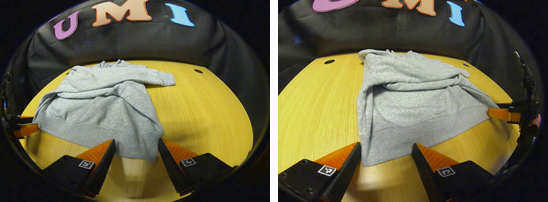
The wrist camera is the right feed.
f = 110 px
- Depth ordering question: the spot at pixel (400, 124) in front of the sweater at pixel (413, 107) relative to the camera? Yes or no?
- yes
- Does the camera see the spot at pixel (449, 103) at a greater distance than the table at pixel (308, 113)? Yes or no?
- yes
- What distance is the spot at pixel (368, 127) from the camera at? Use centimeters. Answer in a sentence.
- Relative to the camera, the spot at pixel (368, 127) sits at a depth of 13.7 cm.
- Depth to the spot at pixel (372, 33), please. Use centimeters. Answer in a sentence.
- From the lens, the spot at pixel (372, 33) is about 40.0 cm away.
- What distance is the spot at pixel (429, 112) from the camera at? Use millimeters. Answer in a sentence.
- The spot at pixel (429, 112) is at a depth of 193 mm.
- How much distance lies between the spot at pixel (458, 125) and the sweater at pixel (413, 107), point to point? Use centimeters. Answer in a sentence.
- The spot at pixel (458, 125) and the sweater at pixel (413, 107) sit about 9.9 cm from each other.
